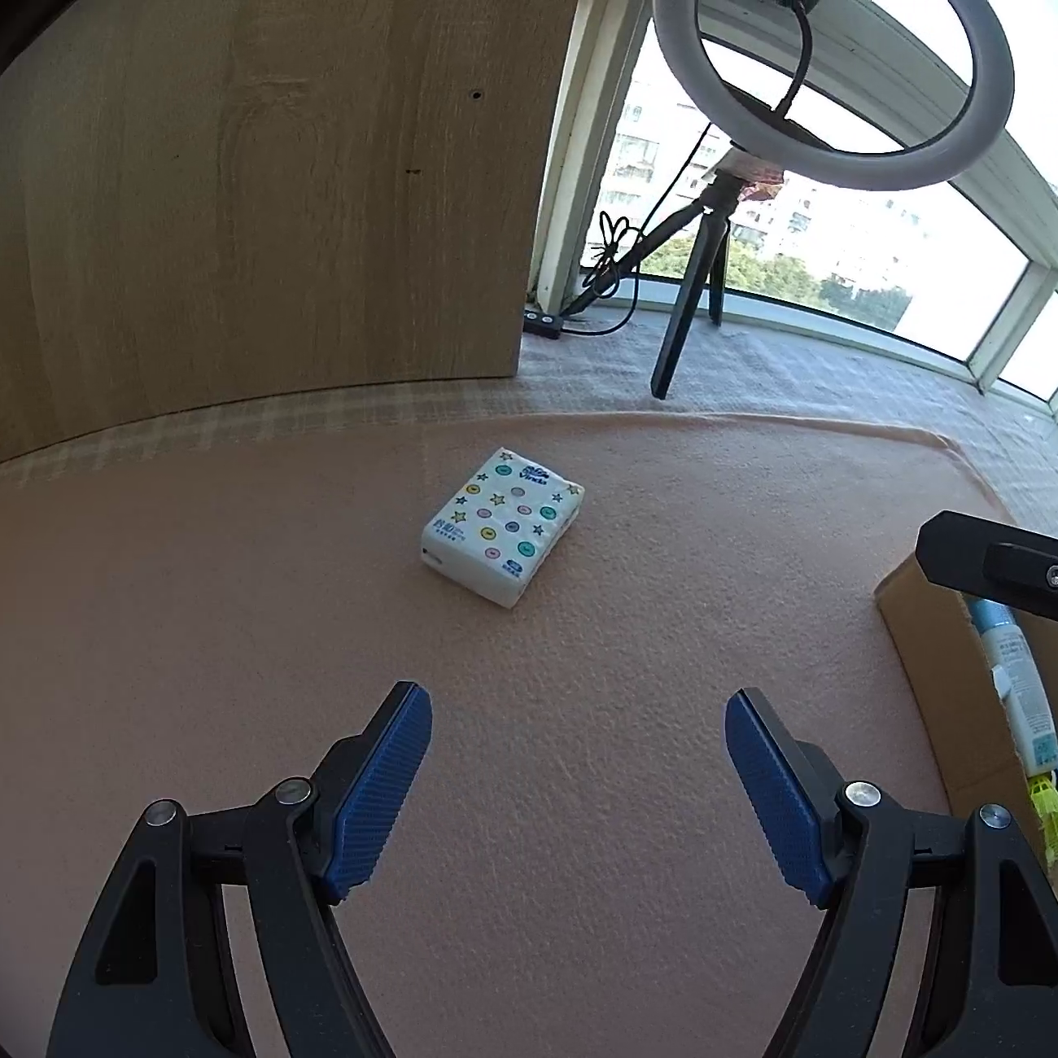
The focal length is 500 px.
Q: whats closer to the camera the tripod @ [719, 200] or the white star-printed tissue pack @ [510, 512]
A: white star-printed tissue pack
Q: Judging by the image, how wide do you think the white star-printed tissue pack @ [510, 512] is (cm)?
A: 5.6
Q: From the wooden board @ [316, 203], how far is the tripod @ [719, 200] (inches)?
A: 11.9
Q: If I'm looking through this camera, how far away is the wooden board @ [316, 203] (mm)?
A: 216
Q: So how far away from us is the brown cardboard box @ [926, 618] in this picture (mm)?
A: 251
